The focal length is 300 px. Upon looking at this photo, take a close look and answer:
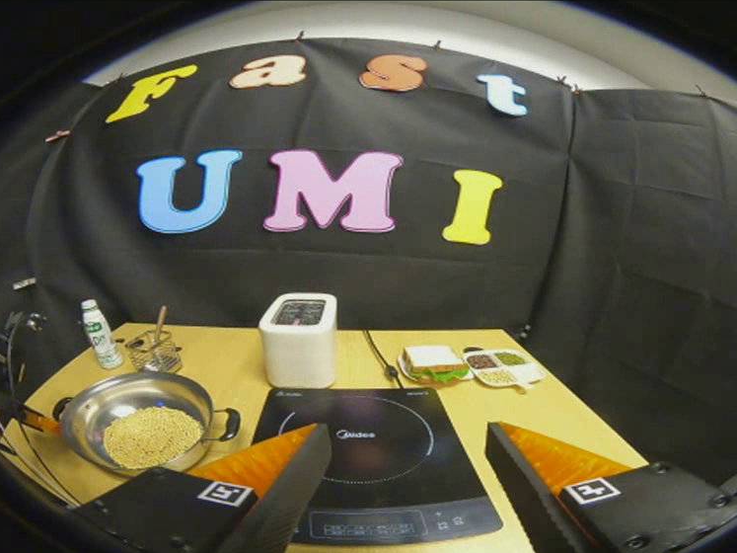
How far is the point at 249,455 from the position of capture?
0.312ft

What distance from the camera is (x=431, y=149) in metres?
0.796

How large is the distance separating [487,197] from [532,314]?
531 mm

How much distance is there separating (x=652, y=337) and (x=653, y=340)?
12 mm

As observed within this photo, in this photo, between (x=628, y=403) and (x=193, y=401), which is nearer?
(x=193, y=401)

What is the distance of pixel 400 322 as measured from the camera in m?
0.937

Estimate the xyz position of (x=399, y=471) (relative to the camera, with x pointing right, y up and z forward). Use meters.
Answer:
(0.028, -0.249, 0.270)

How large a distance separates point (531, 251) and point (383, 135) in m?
0.653

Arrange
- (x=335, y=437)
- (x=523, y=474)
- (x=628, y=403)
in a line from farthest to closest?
(x=628, y=403) → (x=335, y=437) → (x=523, y=474)

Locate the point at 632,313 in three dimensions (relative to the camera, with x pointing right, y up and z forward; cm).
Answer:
(81.9, -8.3, 64.3)

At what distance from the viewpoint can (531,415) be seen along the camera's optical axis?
40.6cm

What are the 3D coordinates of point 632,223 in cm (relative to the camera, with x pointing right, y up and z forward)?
(82.9, 25.8, 64.9)

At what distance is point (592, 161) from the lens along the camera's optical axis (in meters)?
0.761

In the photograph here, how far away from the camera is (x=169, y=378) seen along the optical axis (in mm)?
404

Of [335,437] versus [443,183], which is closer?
[335,437]

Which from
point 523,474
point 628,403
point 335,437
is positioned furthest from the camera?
point 628,403

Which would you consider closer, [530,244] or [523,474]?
[523,474]

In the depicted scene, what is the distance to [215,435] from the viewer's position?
1.091 ft

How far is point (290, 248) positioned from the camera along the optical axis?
2.744 feet

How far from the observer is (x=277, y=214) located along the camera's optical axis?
0.804 meters

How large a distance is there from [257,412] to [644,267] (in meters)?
1.106

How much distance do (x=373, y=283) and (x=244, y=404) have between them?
553 millimetres

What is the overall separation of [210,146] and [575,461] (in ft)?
3.363
